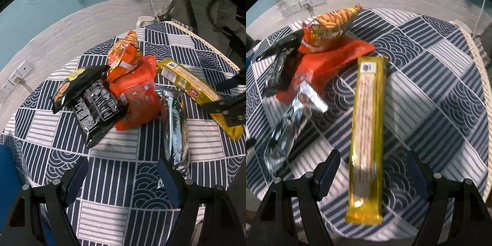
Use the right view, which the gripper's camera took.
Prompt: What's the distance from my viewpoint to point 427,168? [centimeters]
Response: 7.8 cm.

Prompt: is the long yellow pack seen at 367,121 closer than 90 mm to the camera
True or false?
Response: False.

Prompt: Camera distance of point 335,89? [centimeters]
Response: Estimated at 16.2 cm.

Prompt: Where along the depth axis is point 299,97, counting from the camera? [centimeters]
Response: Approximately 11.4 cm.

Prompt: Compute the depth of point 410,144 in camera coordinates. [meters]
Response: Roughly 0.142 m from the viewpoint.

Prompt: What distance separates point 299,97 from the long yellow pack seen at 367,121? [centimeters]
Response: 8.3 cm or so.

